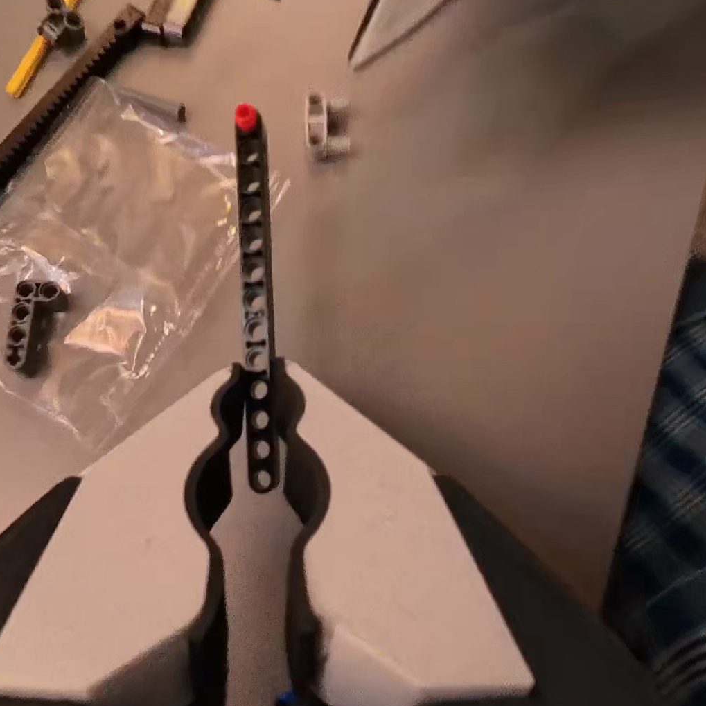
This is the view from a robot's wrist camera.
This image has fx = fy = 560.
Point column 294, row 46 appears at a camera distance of 22.8 centimetres.
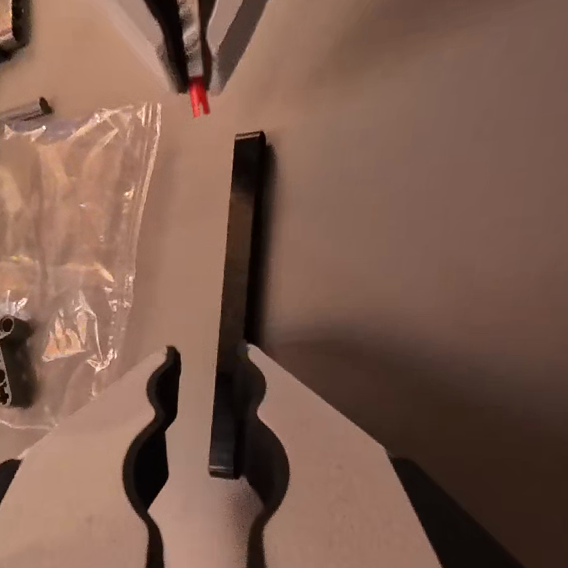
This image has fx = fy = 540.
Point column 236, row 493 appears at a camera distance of 14.9 centimetres.
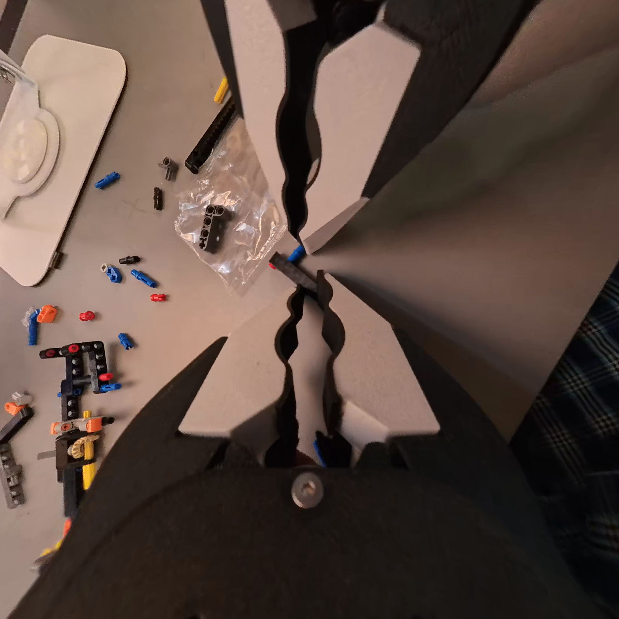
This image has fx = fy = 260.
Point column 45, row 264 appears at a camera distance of 23.5 centimetres.
